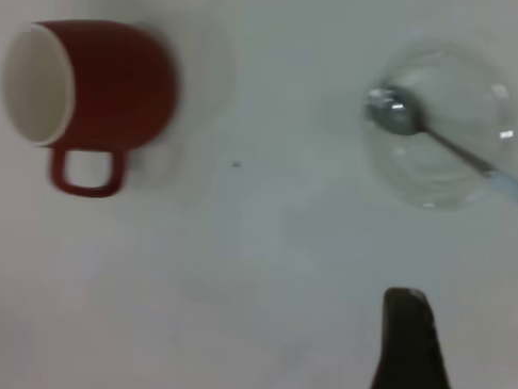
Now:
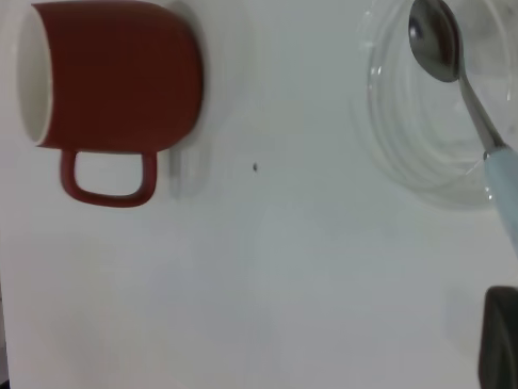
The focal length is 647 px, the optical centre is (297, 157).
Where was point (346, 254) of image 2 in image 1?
[329, 230]
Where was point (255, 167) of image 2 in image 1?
[235, 165]
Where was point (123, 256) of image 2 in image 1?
[61, 242]
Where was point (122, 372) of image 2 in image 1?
[55, 348]
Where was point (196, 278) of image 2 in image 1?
[163, 257]
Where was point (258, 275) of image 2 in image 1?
[237, 250]
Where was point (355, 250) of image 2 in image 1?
[336, 227]
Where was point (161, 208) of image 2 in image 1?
[118, 198]
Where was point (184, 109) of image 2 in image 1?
[166, 116]
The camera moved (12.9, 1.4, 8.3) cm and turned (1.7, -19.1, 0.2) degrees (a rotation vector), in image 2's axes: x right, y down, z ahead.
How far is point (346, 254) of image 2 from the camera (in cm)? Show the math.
Match in image 1: (329, 230)
Lens distortion: small
Without the rotation = (329, 230) rotated by (-1.7, 19.1, -0.2) degrees = (558, 256)
Disparity in x = 558 - 346 = 212 px
Pixels from centre = 558 - 297 = 261 px
Depth = (focal length * move right - pixels from centre * move ahead) / disparity = (647 * 12.9 - 261 * 8.3) / 212 = (8346.3 - 2166.3) / 212 = 6180 / 212 = 29.2 cm
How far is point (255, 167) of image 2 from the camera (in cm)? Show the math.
Match in image 1: (235, 165)
Lens distortion: small
Without the rotation = (235, 165) rotated by (-1.7, 19.1, -0.2) degrees = (454, 185)
Disparity in x = 454 - 255 = 199 px
Pixels from centre = 454 - 297 = 157 px
Depth = (focal length * move right - pixels from centre * move ahead) / disparity = (647 * 12.9 - 157 * 8.3) / 199 = (8346.3 - 1303.1) / 199 = 7043.2 / 199 = 35.4 cm
